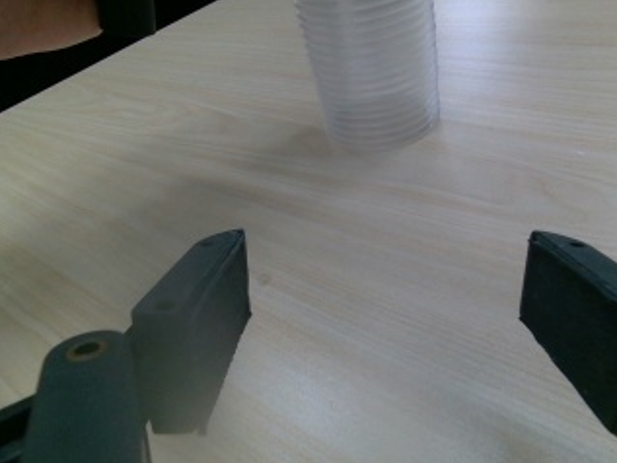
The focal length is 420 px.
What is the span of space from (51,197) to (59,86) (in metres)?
0.238

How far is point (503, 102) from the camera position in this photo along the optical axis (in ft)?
0.789

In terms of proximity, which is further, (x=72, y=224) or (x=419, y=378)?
(x=72, y=224)

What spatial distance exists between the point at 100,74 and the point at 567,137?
451 millimetres

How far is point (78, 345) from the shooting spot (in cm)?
6.8

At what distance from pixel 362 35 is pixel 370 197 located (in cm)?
7.6

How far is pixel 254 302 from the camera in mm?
179

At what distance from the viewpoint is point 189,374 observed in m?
0.071

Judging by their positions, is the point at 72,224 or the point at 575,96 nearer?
the point at 575,96

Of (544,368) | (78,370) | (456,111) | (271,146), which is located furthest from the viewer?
(271,146)

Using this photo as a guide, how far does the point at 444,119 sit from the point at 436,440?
181 millimetres

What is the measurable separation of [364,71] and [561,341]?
0.535 feet

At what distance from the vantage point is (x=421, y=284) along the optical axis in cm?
16.3

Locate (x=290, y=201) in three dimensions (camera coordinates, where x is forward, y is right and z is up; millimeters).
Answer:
(222, -8, 16)

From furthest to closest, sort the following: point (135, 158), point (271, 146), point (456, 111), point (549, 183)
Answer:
point (135, 158), point (271, 146), point (456, 111), point (549, 183)

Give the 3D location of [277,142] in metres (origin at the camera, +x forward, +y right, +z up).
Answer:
(0.270, -0.019, 0.056)

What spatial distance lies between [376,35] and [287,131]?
0.098m

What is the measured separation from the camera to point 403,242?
18.1cm

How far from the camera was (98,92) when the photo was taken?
1.389ft

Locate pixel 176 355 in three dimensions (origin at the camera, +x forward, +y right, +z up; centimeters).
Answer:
(7.0, -2.1, -2.0)

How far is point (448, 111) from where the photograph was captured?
247 millimetres

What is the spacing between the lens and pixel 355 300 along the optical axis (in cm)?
16.6

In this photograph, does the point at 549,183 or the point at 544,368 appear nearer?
the point at 544,368
